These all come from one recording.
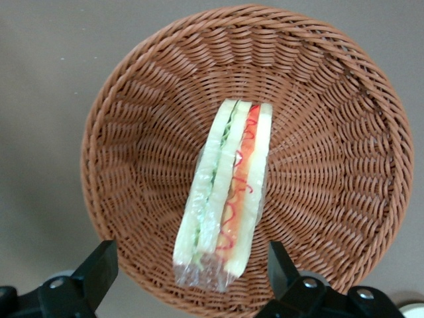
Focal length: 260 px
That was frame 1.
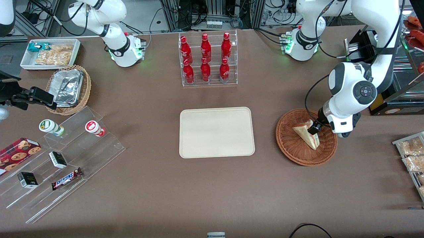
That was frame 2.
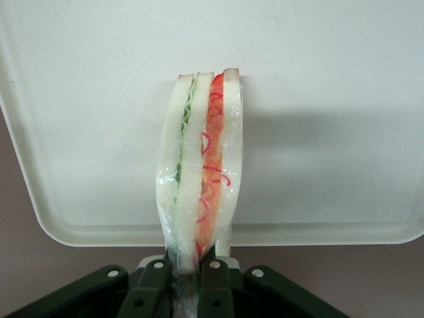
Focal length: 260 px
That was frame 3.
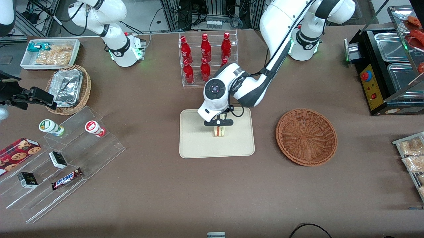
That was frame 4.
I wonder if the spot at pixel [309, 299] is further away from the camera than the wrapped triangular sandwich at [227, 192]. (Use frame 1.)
no
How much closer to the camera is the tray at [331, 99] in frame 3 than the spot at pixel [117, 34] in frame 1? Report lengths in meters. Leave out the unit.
0.050
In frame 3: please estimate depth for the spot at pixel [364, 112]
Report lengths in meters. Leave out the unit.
0.211
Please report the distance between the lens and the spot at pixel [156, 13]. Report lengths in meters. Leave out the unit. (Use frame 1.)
0.252
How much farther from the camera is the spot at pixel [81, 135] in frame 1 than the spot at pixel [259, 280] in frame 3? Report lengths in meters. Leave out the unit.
0.181
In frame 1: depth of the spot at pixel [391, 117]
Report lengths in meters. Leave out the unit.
0.201
